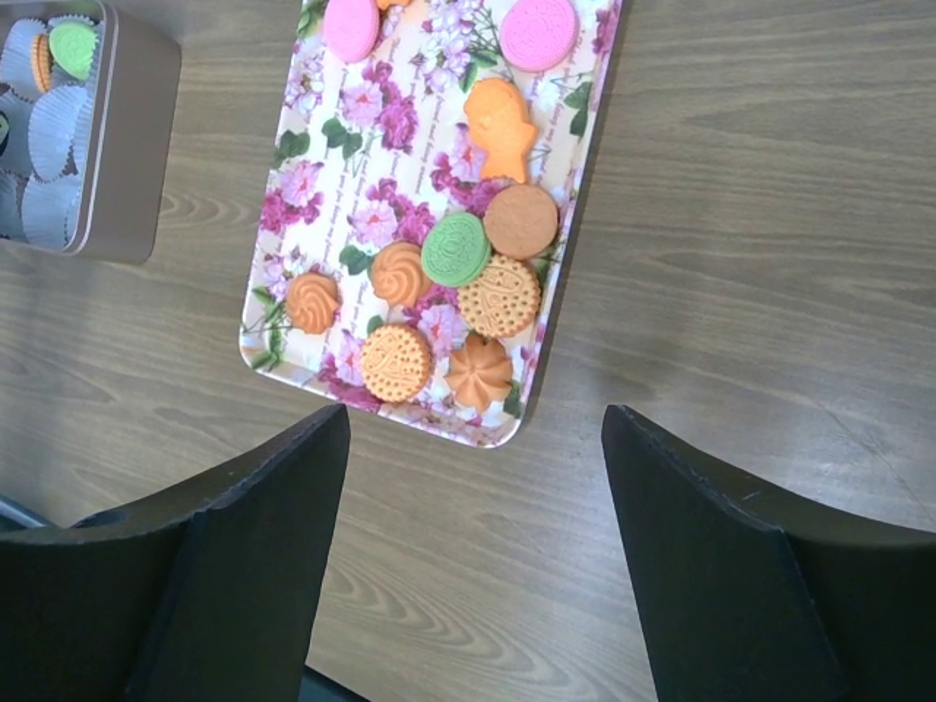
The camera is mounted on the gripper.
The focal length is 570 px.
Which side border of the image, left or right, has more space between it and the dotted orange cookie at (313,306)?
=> Right.
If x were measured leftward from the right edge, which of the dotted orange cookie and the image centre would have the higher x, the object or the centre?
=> The object.
